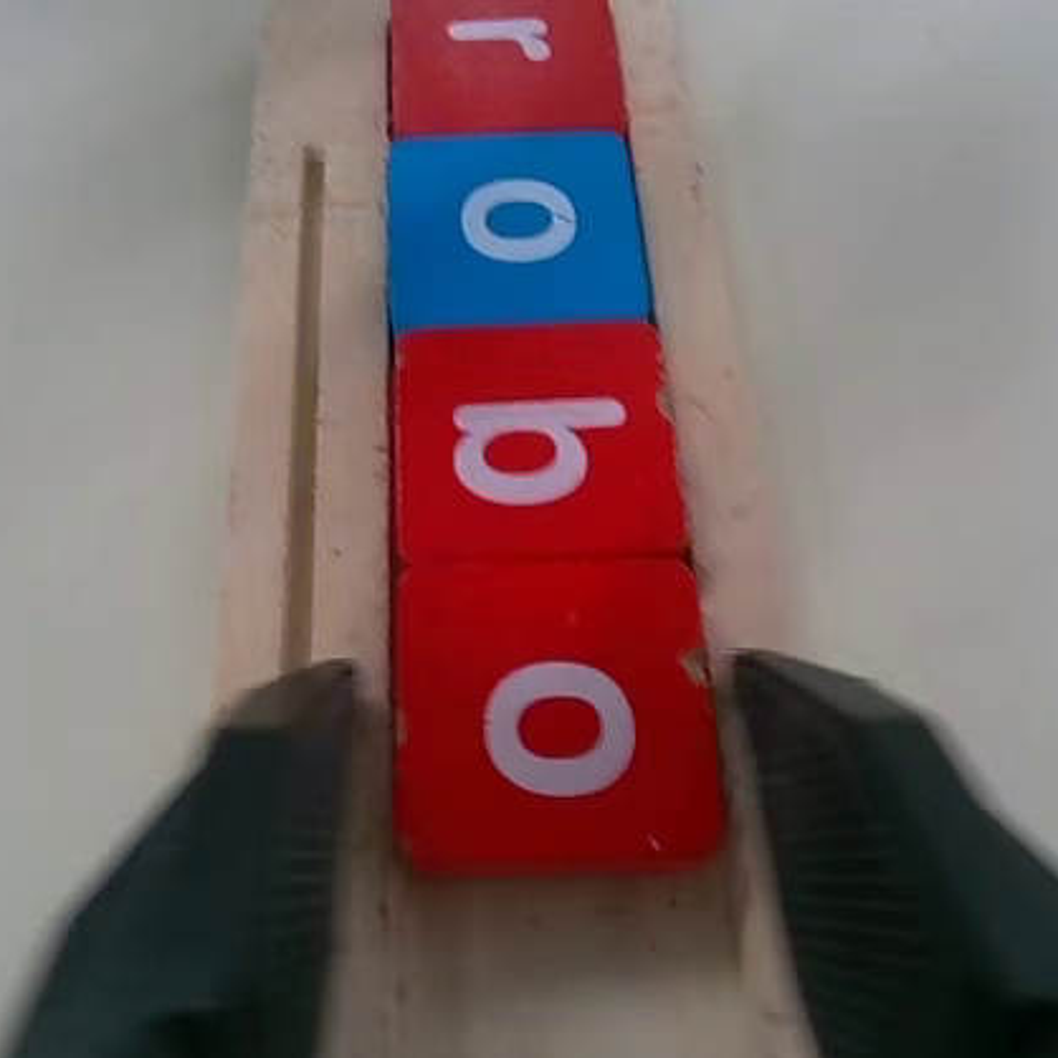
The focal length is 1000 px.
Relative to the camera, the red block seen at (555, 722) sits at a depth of 10.1 cm.
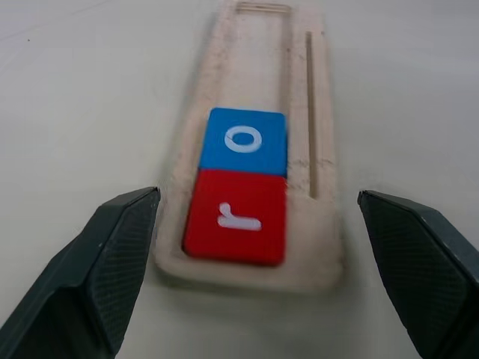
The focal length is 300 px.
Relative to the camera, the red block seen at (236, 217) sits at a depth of 9.2 cm.
